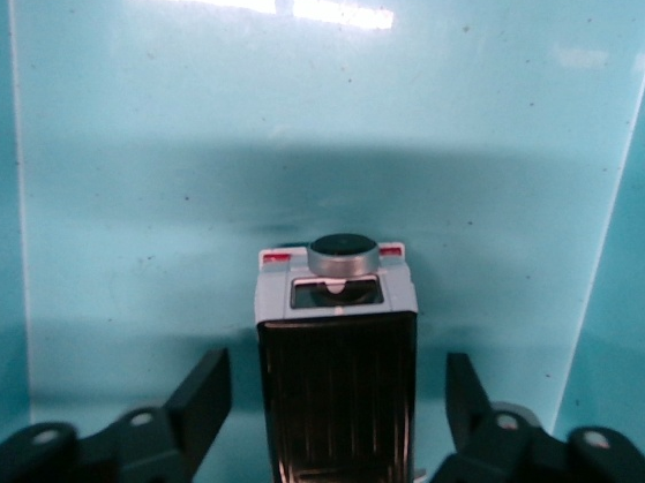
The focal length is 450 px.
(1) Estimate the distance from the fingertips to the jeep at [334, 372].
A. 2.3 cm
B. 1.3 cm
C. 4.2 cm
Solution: C. 4.2 cm
